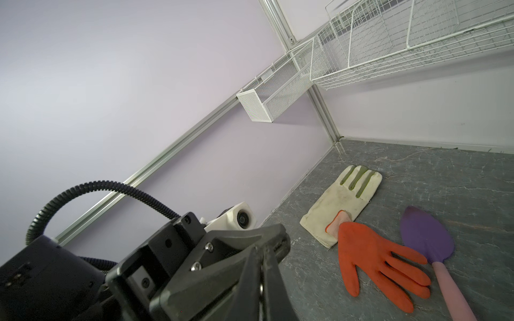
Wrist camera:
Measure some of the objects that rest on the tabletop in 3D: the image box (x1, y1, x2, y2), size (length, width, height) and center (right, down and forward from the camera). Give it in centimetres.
1. orange glove: [338, 222, 431, 313]; [14.6, 13.5, 2.5]; [23.9, 18.6, 36.0] cm

